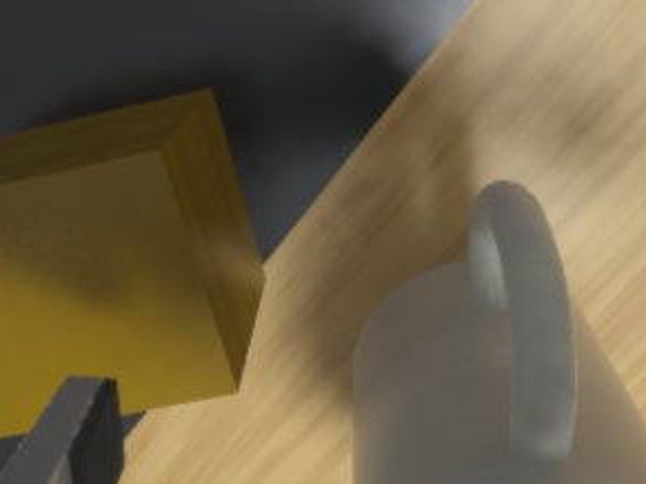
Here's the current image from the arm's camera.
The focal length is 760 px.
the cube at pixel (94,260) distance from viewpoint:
14.2 cm.
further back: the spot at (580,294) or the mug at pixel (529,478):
The spot at (580,294).
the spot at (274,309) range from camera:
20.4 cm.
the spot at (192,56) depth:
17.8 cm.
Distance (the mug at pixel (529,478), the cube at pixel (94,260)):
8.5 cm.
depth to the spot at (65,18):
17.6 cm.
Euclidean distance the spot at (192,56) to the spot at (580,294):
11.6 cm.
